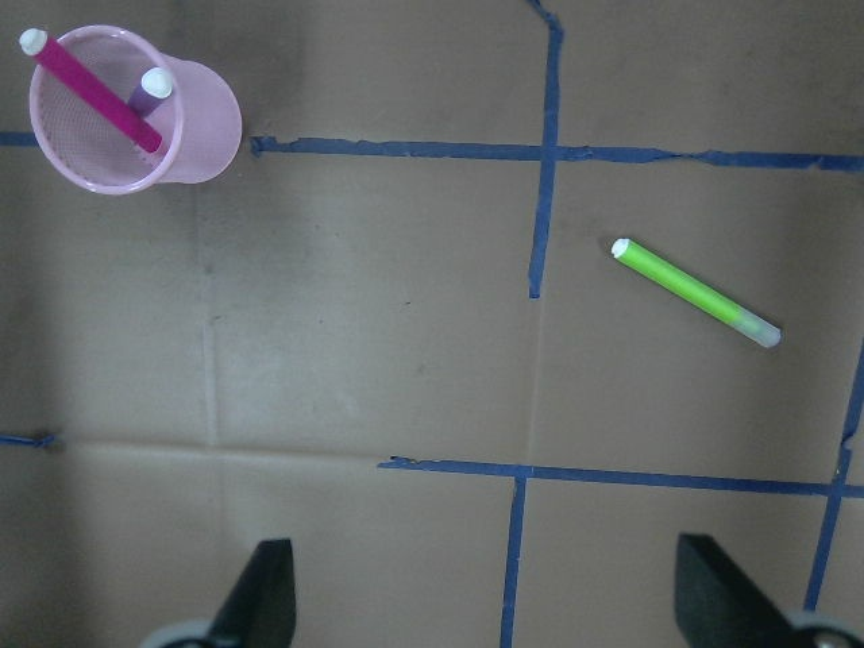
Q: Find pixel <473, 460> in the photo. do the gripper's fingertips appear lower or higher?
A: The gripper's fingertips are lower in the photo.
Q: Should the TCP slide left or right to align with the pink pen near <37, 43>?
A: Should be left.
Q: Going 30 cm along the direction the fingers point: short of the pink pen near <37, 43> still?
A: Nope.
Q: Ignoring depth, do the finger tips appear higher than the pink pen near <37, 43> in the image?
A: Nope.
